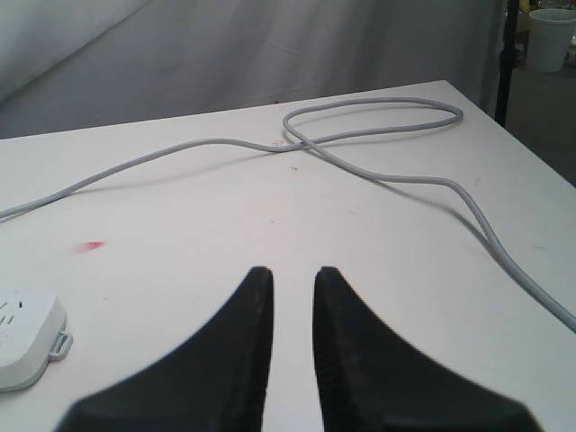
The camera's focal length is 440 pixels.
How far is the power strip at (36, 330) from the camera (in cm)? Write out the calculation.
True size ≈ 6.1 cm
Endpoints: (36, 293), (36, 382)
Size in the image = 382 - 293 = 89 px
Distance from the camera = focal length * true size / size in the image = 440 * 6.1 / 89 = 30.2 cm
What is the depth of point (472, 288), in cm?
33.7
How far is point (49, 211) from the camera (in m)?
0.480
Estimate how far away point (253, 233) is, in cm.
41.6
